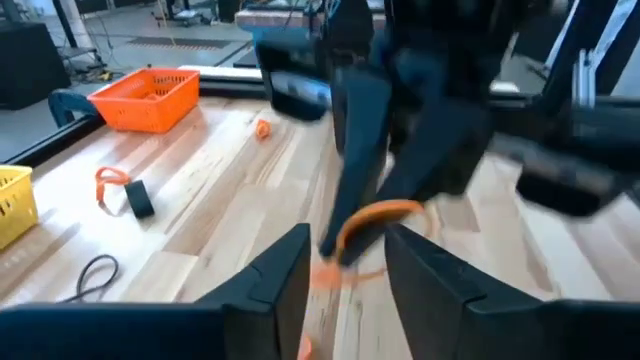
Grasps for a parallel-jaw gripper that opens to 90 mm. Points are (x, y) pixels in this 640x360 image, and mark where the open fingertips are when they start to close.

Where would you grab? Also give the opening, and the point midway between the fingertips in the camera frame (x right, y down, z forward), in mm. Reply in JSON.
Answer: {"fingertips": [[120, 210], [160, 197]], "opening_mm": 40, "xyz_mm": [-196, 23, 348]}

